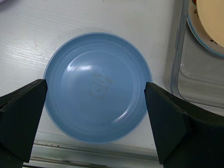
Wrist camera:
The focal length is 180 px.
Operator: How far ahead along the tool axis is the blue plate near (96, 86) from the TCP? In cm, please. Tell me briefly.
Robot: 10.7 cm in the pointing direction.
